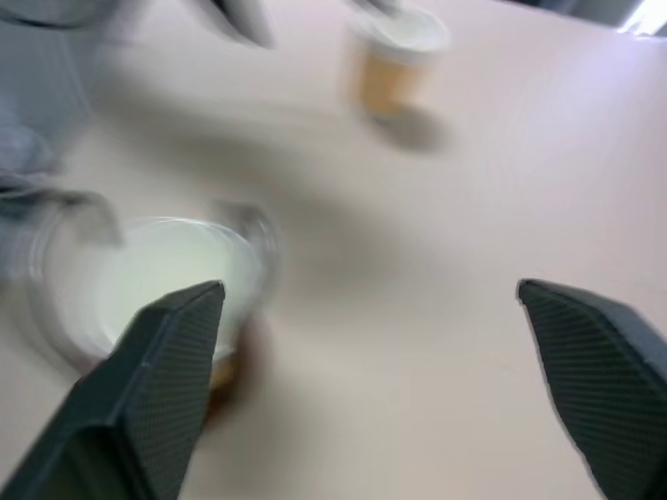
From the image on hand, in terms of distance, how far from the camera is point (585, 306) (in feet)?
0.254

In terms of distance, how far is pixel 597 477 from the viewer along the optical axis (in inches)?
2.85

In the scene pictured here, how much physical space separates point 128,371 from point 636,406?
0.078 meters

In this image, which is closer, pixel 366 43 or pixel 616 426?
pixel 616 426

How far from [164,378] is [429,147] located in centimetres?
38.6

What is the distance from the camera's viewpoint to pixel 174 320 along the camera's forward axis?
2.88 inches

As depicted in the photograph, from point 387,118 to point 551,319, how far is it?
1.182 feet

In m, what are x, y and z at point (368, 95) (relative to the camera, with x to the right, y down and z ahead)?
(0.038, -0.150, 0.394)

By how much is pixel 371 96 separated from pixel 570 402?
362mm

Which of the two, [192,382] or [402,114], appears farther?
[402,114]

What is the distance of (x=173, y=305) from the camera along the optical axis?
7.8cm

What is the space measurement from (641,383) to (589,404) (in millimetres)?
15

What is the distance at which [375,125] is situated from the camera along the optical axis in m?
0.406

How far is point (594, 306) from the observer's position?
0.251 ft

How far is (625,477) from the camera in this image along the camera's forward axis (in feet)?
0.214

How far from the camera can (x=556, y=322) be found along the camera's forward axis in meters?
0.086

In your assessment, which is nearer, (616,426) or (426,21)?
(616,426)

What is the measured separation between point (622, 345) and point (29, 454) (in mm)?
89

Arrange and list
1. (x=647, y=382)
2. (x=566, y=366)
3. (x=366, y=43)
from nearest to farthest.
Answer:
(x=647, y=382) < (x=566, y=366) < (x=366, y=43)

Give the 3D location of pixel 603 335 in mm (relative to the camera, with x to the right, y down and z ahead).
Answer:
(47, 15, 70)

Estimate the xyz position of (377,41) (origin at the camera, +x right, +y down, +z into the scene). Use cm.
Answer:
(4.1, -17.9, 34.8)

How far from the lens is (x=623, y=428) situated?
0.066 meters

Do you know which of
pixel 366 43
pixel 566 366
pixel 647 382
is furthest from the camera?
pixel 366 43
